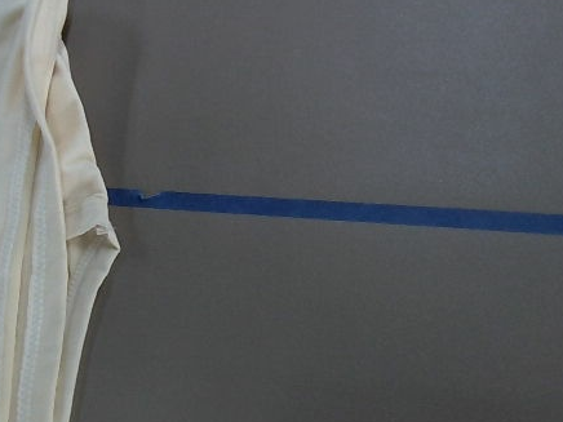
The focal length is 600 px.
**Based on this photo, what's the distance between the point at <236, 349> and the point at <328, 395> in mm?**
47

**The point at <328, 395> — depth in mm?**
269

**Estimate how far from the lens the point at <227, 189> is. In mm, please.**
307

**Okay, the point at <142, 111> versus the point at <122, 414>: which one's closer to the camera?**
point at <122, 414>

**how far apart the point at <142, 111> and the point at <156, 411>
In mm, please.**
160

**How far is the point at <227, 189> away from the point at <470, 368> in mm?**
143

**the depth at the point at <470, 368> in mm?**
269

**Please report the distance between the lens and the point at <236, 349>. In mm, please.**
279

